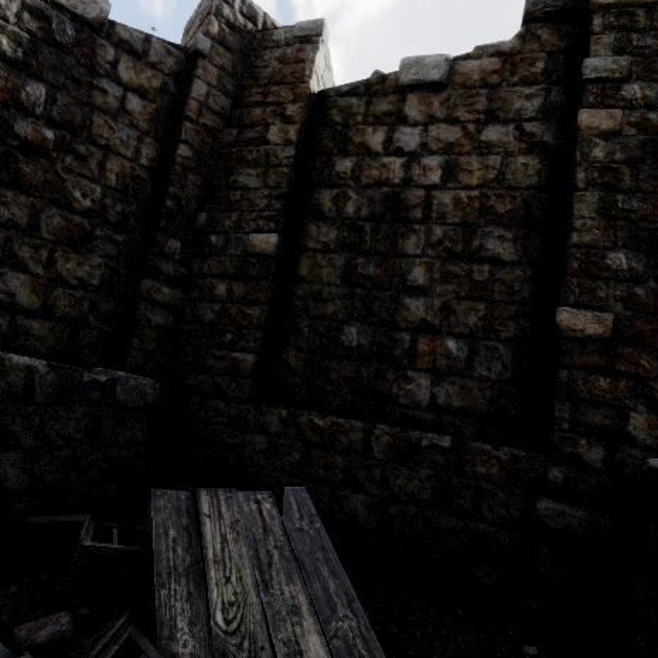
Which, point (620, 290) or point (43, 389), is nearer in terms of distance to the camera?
point (43, 389)

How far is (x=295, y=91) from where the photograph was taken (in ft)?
21.9

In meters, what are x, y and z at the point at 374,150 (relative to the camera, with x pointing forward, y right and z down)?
(6.43, 0.58, -2.44)

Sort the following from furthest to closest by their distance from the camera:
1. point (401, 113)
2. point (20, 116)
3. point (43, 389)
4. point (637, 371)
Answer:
point (401, 113), point (20, 116), point (637, 371), point (43, 389)

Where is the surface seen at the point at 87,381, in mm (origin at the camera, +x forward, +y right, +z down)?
(4427, -2492, 541)

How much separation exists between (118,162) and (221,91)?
1.93m

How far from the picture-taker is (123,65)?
6.15 metres

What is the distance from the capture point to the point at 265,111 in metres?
6.71

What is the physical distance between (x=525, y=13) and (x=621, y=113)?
6.92 ft

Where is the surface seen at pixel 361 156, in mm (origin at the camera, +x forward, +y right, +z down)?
(6456, 413, -2374)

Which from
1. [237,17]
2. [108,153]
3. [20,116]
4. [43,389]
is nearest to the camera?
[43,389]

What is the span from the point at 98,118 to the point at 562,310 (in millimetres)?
6163

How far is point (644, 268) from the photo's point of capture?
4.99m

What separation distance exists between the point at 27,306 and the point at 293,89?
15.4 feet

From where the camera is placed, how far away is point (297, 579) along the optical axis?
3.36 metres

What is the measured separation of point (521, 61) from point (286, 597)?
6800mm

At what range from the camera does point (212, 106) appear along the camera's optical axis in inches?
264

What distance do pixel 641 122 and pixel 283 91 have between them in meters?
4.46

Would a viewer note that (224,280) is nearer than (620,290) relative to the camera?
No

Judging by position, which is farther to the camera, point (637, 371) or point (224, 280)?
point (224, 280)

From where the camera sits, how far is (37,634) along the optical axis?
2.67 metres

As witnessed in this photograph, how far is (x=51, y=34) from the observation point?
559 centimetres

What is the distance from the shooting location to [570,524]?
4512mm
